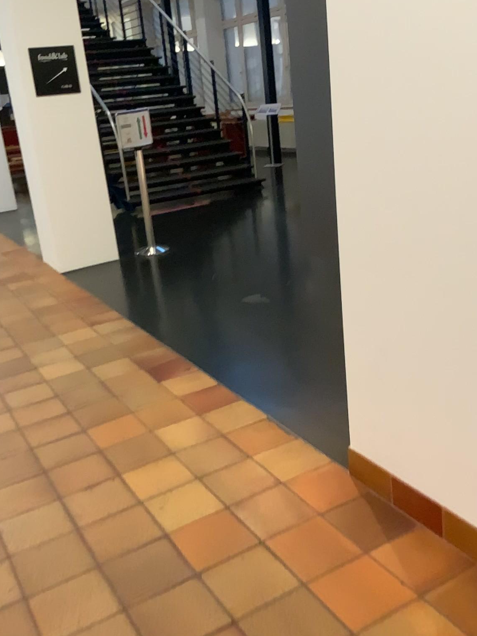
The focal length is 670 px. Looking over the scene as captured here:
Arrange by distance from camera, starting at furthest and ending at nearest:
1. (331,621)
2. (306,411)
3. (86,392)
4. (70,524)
1. (86,392)
2. (306,411)
3. (70,524)
4. (331,621)

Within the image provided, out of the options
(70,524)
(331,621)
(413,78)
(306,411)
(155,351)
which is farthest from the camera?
(155,351)

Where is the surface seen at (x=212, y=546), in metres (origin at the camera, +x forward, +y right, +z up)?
(2.34, -0.09, -0.79)

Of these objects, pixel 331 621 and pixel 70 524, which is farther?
pixel 70 524

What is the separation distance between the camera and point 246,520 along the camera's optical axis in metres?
2.45

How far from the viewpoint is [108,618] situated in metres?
2.08

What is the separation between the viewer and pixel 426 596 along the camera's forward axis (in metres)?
2.02

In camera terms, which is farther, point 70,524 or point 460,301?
point 70,524

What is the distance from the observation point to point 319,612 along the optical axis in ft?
6.59

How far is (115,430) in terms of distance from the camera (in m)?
3.22

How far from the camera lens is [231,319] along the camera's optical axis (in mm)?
4513

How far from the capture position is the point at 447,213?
6.09 feet

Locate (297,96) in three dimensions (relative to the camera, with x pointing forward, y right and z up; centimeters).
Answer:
(232, 21, 78)

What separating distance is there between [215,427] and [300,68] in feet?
5.45

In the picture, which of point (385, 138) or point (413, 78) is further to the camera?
point (385, 138)

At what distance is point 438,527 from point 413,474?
0.18 m

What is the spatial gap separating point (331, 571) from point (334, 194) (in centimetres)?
123

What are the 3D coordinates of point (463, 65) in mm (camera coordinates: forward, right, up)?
(1670, 571, 639)

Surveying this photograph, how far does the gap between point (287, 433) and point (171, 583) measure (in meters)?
1.00

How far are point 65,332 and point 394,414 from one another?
2.88 metres

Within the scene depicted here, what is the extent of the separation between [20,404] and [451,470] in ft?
7.70

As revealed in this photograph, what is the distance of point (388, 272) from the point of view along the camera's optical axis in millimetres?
2149

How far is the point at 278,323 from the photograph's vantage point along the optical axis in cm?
435
